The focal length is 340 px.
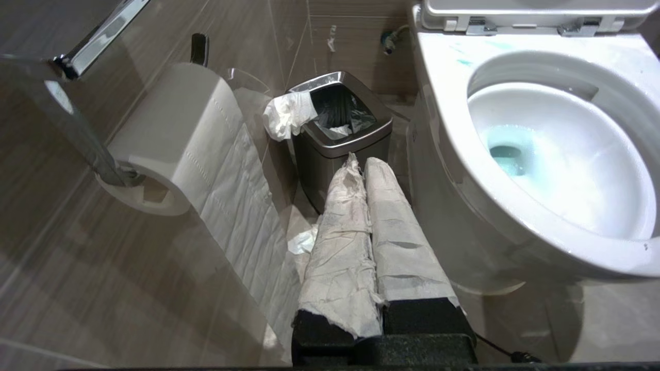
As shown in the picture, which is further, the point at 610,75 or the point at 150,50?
the point at 610,75

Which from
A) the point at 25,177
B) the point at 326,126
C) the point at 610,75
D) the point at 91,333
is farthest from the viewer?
the point at 326,126

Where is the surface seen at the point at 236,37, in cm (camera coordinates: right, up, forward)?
(-13.8, 22.8, 49.5)

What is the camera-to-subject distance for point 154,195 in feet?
0.77

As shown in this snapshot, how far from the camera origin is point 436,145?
51.8 cm

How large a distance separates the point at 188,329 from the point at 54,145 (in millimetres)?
290

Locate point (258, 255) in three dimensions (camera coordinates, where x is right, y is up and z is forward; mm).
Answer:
(-78, -71, 367)

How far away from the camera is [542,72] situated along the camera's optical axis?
2.017ft

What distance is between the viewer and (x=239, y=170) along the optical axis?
298mm

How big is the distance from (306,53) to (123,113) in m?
0.79

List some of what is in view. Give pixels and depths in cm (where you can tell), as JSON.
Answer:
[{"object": "toilet bowl", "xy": [448, 149], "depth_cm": 48.1}, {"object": "steel waste bin", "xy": [340, 136]}]

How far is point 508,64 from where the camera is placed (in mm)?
607

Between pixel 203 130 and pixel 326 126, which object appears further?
pixel 326 126

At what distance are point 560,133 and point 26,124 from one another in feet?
2.51

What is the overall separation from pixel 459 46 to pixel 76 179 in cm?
60.9

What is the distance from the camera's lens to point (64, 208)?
0.24 metres

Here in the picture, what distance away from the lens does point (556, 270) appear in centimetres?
39.8

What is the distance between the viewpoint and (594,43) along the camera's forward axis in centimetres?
59.5
